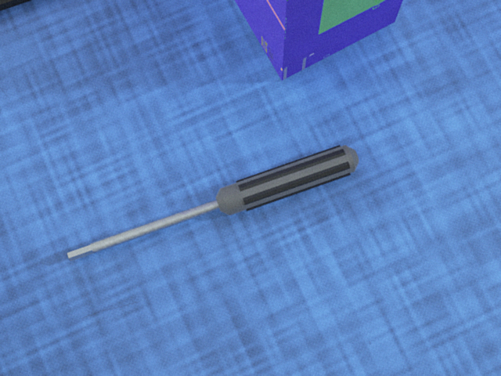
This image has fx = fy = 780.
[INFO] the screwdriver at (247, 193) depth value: 30.8 cm
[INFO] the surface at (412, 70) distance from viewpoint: 33.1 cm
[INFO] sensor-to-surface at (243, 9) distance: 33.0 cm
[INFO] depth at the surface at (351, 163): 31.1 cm
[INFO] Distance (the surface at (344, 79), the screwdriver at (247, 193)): 6.8 cm
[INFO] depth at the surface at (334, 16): 29.4 cm
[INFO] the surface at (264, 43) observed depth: 32.4 cm
